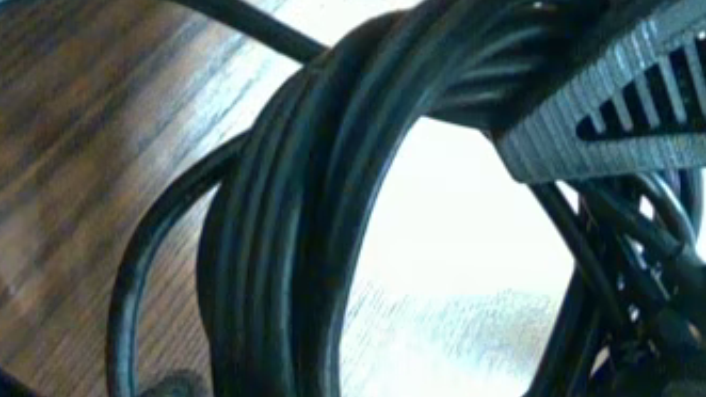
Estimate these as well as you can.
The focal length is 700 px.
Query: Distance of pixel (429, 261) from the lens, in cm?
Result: Estimated at 22.4cm.
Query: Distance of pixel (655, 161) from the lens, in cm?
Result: Estimated at 12.0cm.
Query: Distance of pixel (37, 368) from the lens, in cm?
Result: Estimated at 15.0cm.
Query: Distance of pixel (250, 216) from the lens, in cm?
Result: Estimated at 10.0cm.
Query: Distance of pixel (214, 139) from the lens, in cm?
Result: Estimated at 17.5cm.
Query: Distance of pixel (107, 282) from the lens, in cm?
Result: Estimated at 15.9cm.
